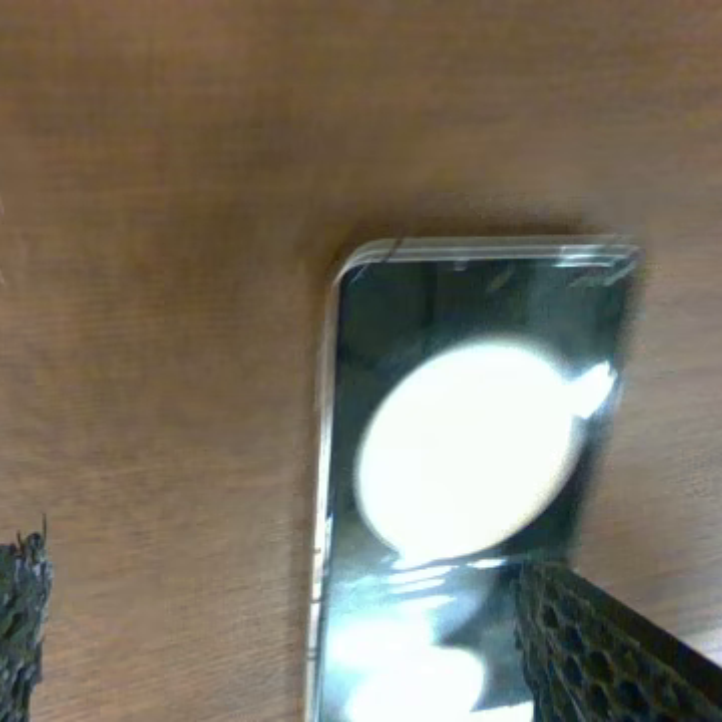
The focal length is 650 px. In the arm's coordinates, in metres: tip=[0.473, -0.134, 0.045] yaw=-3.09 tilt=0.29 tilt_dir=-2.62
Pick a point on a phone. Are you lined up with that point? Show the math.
Phone: pixel (478, 321)
Spot straight below the gripper: (231, 447)
Gap right in the picture: about 0.051 m
Gap up in the picture: about 0.026 m
Picture right, in the arm's axes = (cos(yaw), sin(yaw)) = (cos(-3.09), sin(-3.09)) = (-0.999, -0.052)
Picture up, in the arm's axes = (-sin(yaw), cos(yaw)) = (0.052, -0.999)
Move = gap right * picture right + gap up * picture up = 0.051 * (-0.999, -0.052) + 0.026 * (0.052, -0.999) = (-0.050, -0.029) m
Goal = tip + move = (0.473, -0.134) + (-0.050, -0.029) = (0.423, -0.163) m
Distance to move = sqrt((-0.050)^2 + (-0.029)^2) = 0.058 m
Lined up (within 0.02 m)? 0.058 >= 0.02, so no
